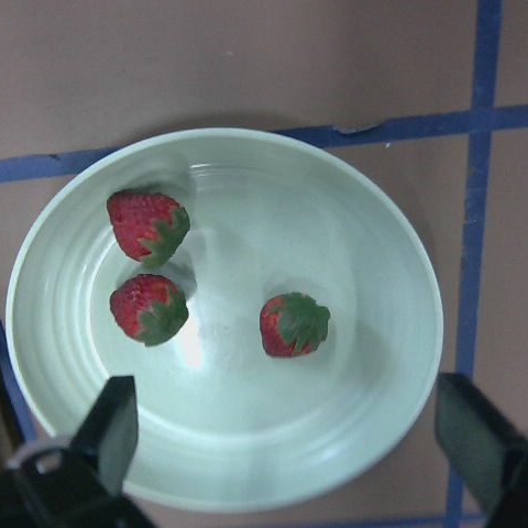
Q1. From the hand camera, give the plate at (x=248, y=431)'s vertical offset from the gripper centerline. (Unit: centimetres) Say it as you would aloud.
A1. Seven centimetres down.

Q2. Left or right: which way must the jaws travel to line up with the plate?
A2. Left.

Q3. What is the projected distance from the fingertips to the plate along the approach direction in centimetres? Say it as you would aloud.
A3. Ten centimetres.

